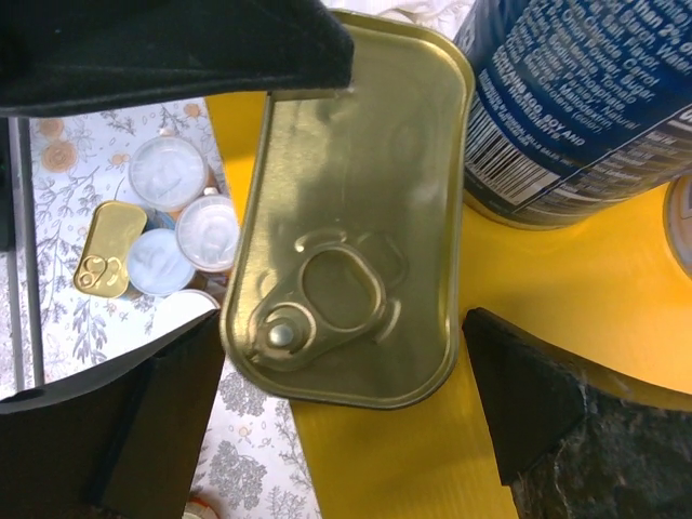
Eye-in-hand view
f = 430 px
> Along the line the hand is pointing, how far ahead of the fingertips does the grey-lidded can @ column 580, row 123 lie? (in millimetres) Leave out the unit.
6
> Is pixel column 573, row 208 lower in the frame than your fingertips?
no
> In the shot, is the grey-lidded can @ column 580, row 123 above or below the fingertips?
above
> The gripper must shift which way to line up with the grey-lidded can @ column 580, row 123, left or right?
right
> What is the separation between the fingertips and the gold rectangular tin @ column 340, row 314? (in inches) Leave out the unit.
2.1
